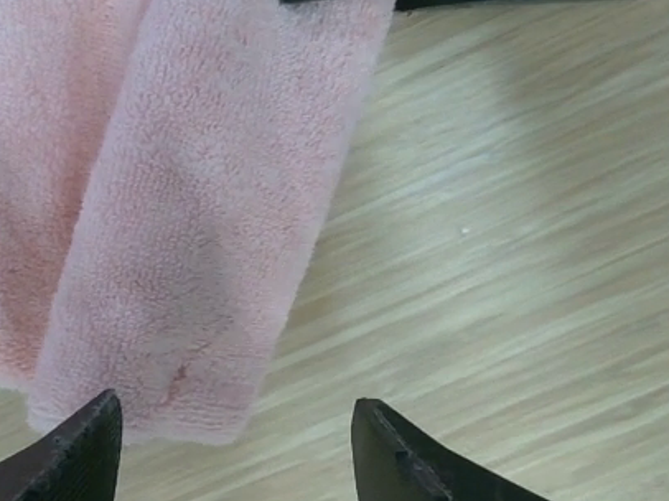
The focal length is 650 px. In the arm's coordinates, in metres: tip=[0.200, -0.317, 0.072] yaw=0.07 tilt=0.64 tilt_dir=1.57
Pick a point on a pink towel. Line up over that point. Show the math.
Pink towel: pixel (33, 165)
Where the gripper would land: (237, 374)
Error right in the image ≈ -0.055 m
Error up in the image ≈ 0.056 m
Image right, in the arm's axes = (cos(yaw), sin(yaw)) = (cos(0.07), sin(0.07)) = (0.998, 0.070)
Image up, in the arm's axes = (-sin(yaw), cos(yaw)) = (-0.070, 0.998)
Move = error right · image right + error up · image up = -0.055 · (0.998, 0.070) + 0.056 · (-0.070, 0.998) = (-0.059, 0.052) m
New position = tip + move = (0.200, -0.317) + (-0.059, 0.052) = (0.141, -0.265) m
Distance to move = √((-0.059)² + 0.052²) = 0.079 m
Already lined up (within 0.02 m)? 0.079 ≥ 0.02, so no
